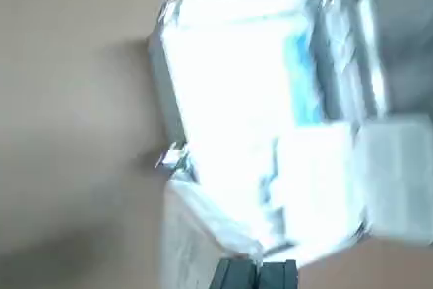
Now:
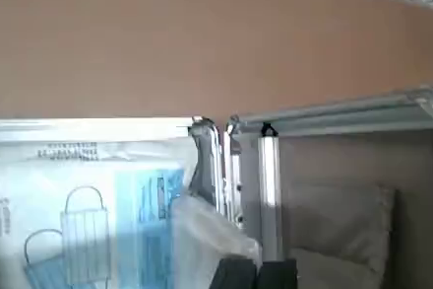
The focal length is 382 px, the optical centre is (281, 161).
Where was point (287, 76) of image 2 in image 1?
out of view
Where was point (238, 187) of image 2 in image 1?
[347, 35]
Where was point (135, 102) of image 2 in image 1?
hidden
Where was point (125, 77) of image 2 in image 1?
out of view
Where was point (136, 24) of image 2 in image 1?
out of view
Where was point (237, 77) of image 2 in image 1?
out of view
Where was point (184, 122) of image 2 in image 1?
out of view
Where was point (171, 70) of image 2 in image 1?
out of view
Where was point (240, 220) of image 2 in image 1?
[352, 58]
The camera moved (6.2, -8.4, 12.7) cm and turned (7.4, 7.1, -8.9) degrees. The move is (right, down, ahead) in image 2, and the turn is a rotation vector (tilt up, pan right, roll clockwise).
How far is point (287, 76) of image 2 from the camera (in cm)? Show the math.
Same point in image 1: out of view, so can't triangulate
Depth ≈ 42.3 cm
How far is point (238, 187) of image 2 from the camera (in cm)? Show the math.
Same point in image 1: (347, 35)
Lens distortion: small
Corrected for the turn = (347, 35) rotated by (-7.4, -7.1, 8.9) degrees = (312, 97)
Shift in y = 97 - 187 = -90 px
Pixels from centre = 97 - 161 = -64 px
Depth = (focal length · move down - pixels from centre · move ahead) / shift = (382 · (-8.4) - (-64) · 12.7) / (-90) = (-3208.8 - (-812.8)) / (-90) = -2396 / (-90) = 26.6 cm
